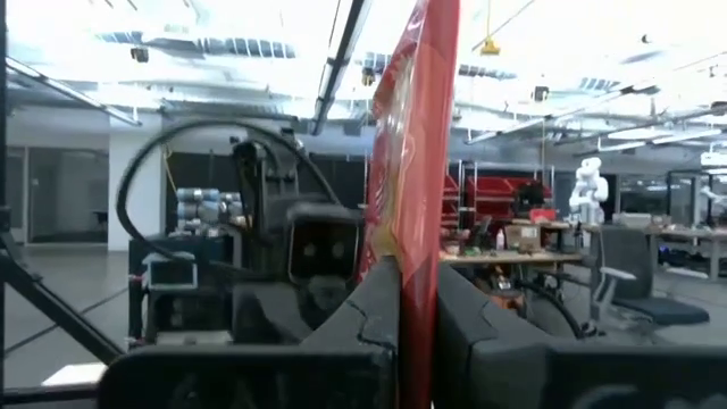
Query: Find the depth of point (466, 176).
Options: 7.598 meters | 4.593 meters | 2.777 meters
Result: 4.593 meters
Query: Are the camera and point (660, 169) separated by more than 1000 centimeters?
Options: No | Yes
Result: No
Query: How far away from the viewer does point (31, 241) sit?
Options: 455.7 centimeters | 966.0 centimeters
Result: 455.7 centimeters
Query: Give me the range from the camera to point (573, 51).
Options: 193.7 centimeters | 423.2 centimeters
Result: 423.2 centimeters
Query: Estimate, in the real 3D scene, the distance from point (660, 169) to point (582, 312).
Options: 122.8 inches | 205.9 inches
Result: 122.8 inches
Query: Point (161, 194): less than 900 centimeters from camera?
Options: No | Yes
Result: Yes
